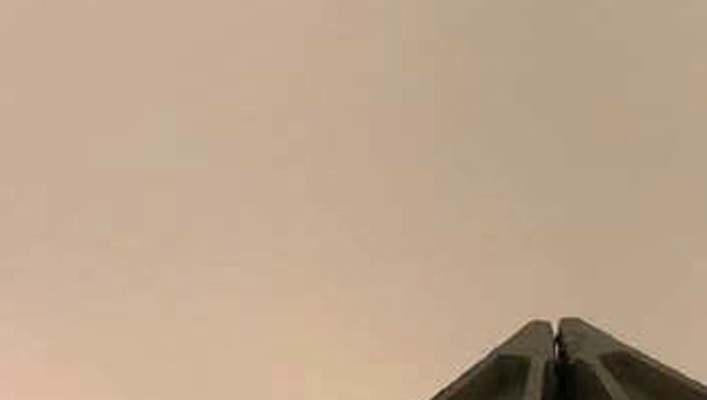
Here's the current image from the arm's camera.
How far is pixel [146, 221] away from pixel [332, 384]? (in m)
The distance is about 0.149 m.
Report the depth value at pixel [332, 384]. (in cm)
Pixel [332, 384] sits about 55.0 cm away.
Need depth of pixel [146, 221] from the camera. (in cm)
Roughly 52.7 cm from the viewpoint.
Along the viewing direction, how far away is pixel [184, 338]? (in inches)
It's roughly 21.8 in from the lens.
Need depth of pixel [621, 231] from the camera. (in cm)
The depth is 47.8 cm.
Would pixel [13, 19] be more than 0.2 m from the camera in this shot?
Yep
